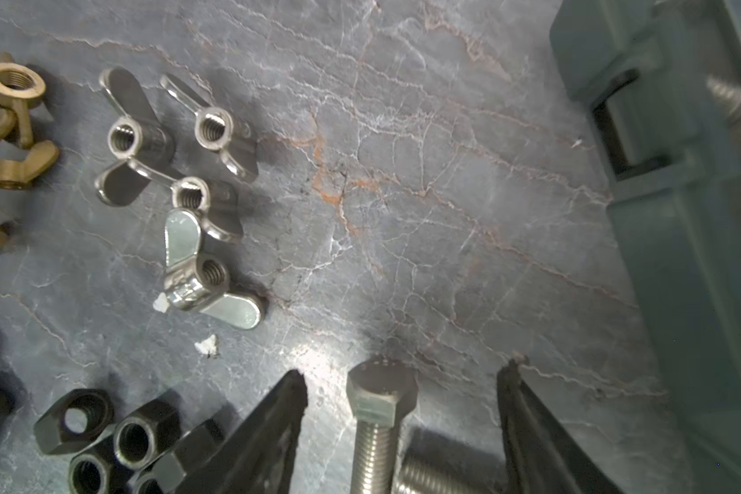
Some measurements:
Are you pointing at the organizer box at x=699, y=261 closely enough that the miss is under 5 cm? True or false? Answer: False.
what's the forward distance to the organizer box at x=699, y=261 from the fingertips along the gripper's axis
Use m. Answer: About 0.005 m.
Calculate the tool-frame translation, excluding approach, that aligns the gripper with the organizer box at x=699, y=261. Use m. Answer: Right by 0.081 m / up by 0.043 m.
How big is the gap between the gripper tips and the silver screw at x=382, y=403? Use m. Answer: About 0.007 m.
